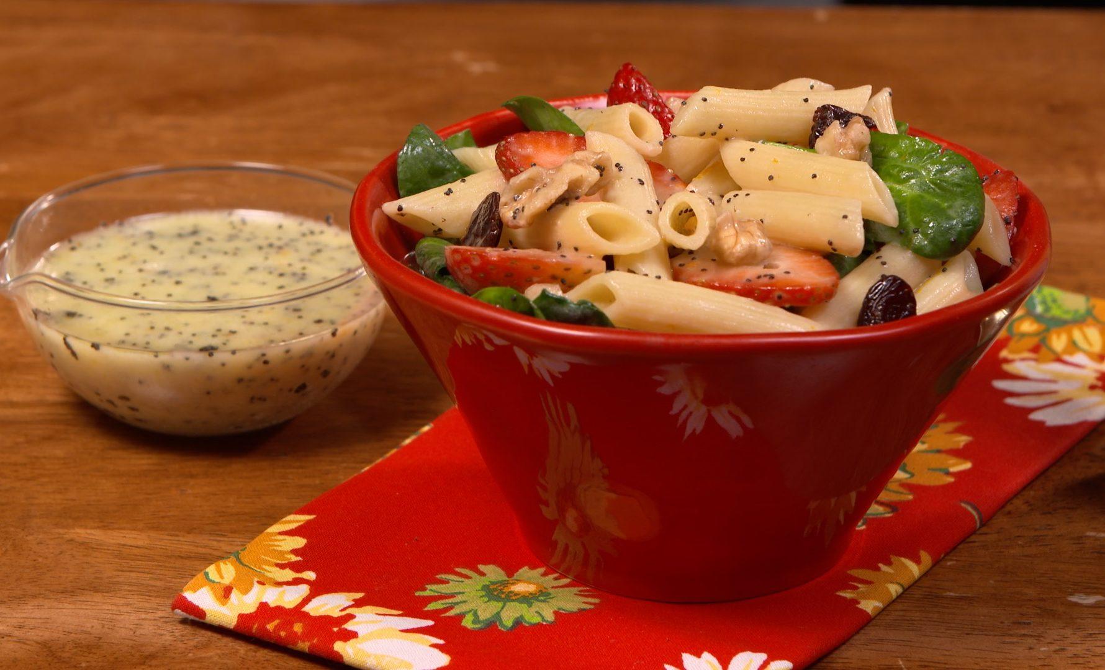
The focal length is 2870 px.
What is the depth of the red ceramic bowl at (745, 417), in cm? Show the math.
Edge pixels: (349, 229), (1048, 264)
Physical size ≈ 16.2 cm
Apparent size = √((1048 - 349)² + (264 - 229)²) = 700 px
Distance from the camera = focal length × physical size / apparent size = 2870 × 16.2 / 700 = 66.4 cm
